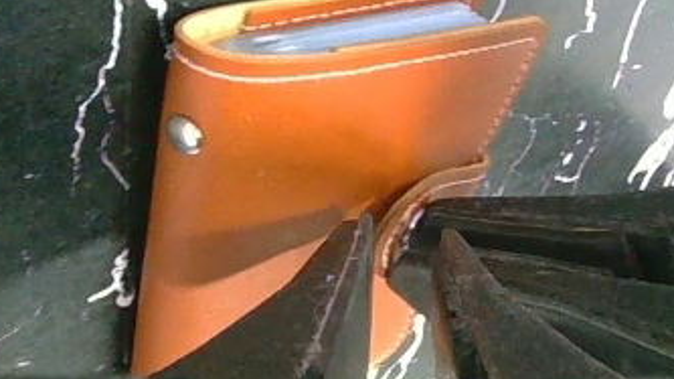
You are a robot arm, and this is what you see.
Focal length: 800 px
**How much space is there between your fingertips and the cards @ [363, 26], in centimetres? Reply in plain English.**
3.9 cm, roughly.

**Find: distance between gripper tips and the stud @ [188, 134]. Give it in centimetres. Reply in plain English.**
The stud @ [188, 134] is 4.6 cm away.

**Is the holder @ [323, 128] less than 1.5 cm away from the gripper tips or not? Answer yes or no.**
no

